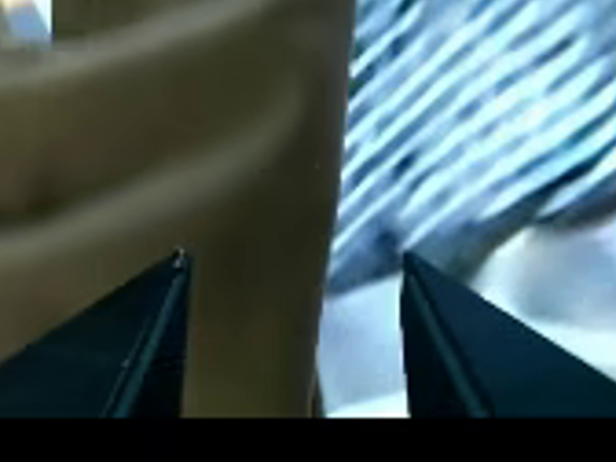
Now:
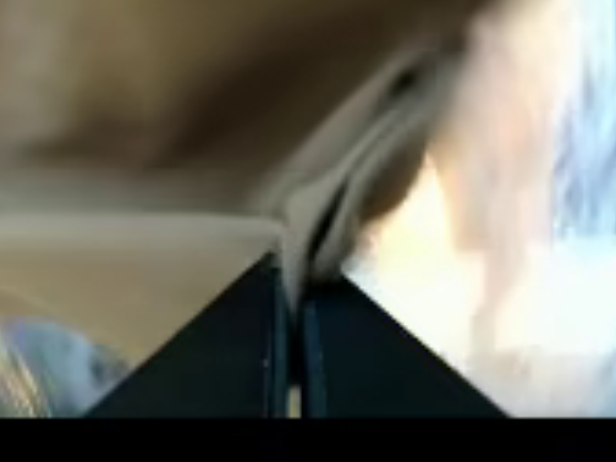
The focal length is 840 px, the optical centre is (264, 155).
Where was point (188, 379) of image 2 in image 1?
on the gripper
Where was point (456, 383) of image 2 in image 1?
on the gripper
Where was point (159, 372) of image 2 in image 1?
on the gripper
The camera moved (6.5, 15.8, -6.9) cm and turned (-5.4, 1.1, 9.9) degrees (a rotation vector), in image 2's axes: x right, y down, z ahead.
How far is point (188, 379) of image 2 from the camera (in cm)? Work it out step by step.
Match in image 1: it moves with the camera, so can't triangulate
Depth ~ 11.0 cm
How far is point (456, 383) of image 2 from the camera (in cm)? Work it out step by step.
Match in image 1: it moves with the camera, so can't triangulate
Depth ~ 11.1 cm
